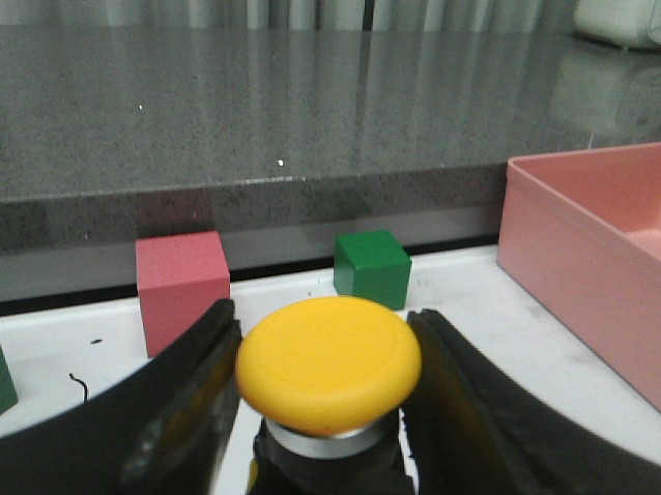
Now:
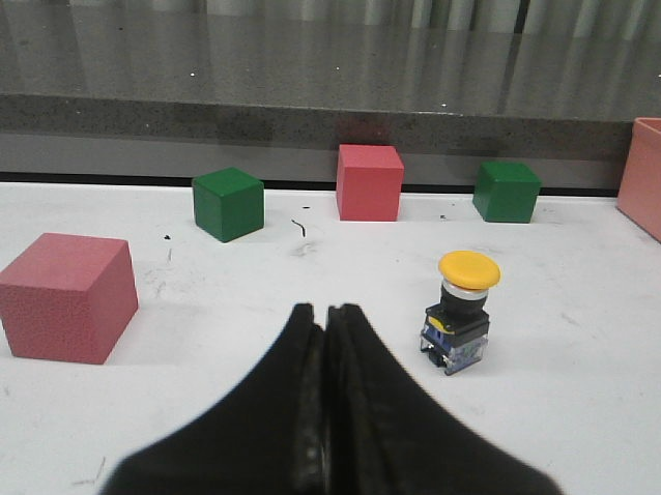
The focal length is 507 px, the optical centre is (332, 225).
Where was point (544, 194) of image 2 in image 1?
[418, 253]
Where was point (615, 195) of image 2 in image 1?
[496, 246]
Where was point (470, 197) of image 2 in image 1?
[331, 276]
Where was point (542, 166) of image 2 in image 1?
[410, 224]
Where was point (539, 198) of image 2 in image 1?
[412, 264]
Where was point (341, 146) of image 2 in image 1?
[138, 245]
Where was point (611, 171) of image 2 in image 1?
[489, 214]
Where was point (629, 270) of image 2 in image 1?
[527, 370]
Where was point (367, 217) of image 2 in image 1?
hidden
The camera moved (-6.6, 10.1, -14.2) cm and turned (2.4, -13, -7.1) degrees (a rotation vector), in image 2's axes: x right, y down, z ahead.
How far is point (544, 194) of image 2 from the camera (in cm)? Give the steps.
In image 1: (418, 253)
Lens distortion: small
With the camera's turn undone = (418, 253) rotated by (-2.4, 13, 7.1) degrees = (538, 296)
Shift in y = 296 − 194 = 102 px
Pixels from centre = 296 − 225 = 71 px
Depth = (focal length × move down − pixels from centre × move ahead) / shift = (507 × 10.1 − 71 × (-14.2)) / 102 = (5120.7 − (-1008.2)) / 102 = 6128.9 / 102 = 60.1 cm
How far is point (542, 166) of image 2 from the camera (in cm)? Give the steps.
In image 1: (410, 224)
Lens distortion: small
With the camera's turn undone = (410, 224) rotated by (-2.4, 13, 7.1) degrees = (532, 264)
Shift in y = 264 − 166 = 98 px
Pixels from centre = 264 − 225 = 39 px
Depth = (focal length × move down − pixels from centre × move ahead) / shift = (507 × 10.1 − 39 × (-14.2)) / 98 = (5120.7 − (-553.8)) / 98 = 5674.5 / 98 = 57.9 cm
